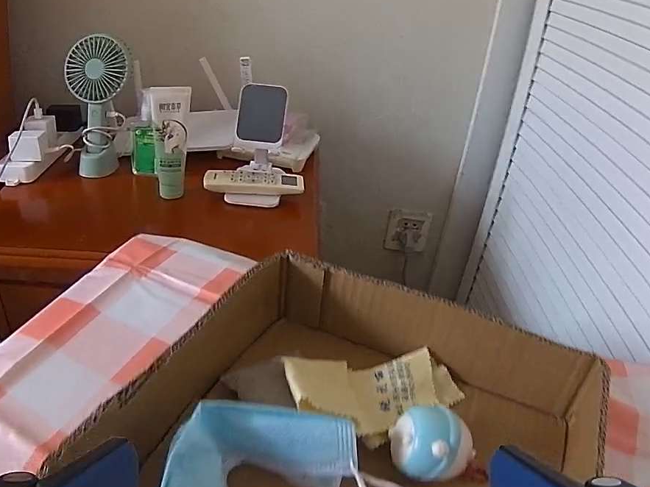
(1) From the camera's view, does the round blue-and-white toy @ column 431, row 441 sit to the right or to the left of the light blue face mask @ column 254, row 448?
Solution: right
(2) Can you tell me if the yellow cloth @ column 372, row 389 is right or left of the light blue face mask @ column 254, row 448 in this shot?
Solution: right
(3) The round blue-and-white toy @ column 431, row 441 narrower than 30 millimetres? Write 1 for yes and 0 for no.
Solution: 0
